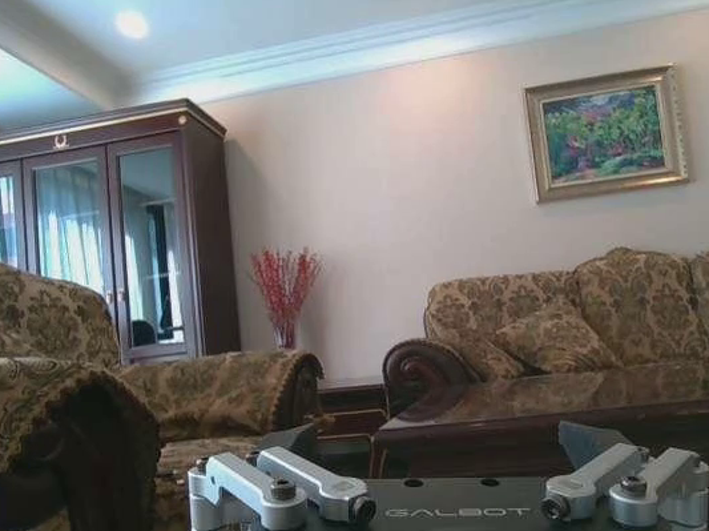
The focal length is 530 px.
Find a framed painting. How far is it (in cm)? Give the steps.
Position in the image: (607, 132)
Edges: (532, 143), (681, 123)
Span in pixels = sqrt((681 - 532)**2 + (143 - 123)**2) = 150 px
Real span ~ 80.0 cm
Distance from the camera = focal length * real span / span in pixels = 530 * 80.0 / 150 = 282.7 cm
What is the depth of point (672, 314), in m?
2.49
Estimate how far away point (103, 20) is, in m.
2.79
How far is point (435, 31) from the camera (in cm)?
308.2
